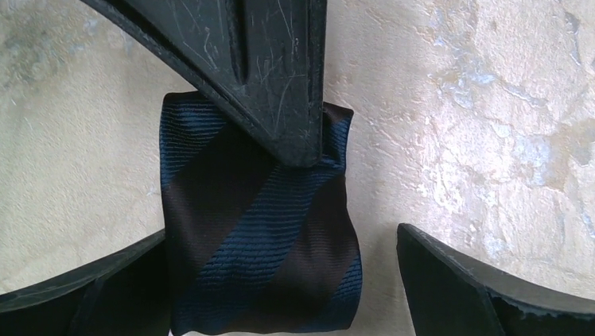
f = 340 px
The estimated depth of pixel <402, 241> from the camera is 5.4 in.
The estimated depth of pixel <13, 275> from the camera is 6.5 in.
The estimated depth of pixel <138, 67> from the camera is 6.8 in.
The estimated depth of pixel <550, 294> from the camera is 2.9 in.
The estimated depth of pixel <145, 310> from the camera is 4.3 in.
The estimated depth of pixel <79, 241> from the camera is 6.5 in.
